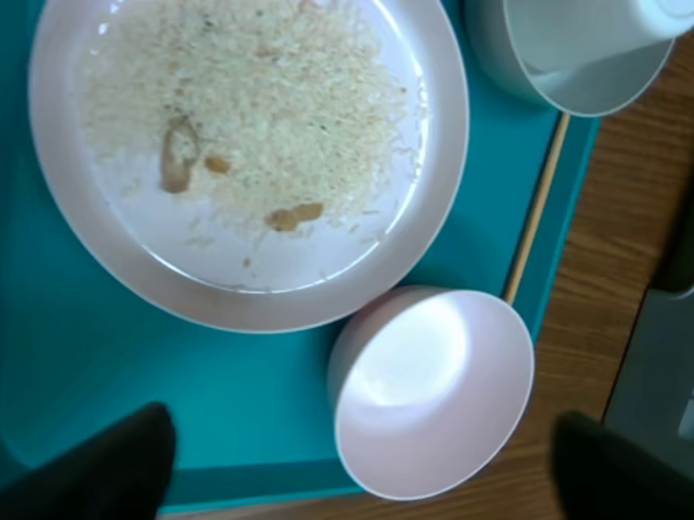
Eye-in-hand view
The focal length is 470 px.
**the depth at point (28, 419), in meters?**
0.216 m.

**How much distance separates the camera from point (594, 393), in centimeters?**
37.1 cm.

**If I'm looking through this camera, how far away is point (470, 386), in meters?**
0.290 m.

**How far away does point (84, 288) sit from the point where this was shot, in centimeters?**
21.1 cm.

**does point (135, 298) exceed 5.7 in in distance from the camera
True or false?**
True.

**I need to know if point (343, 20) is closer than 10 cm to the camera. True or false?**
False.

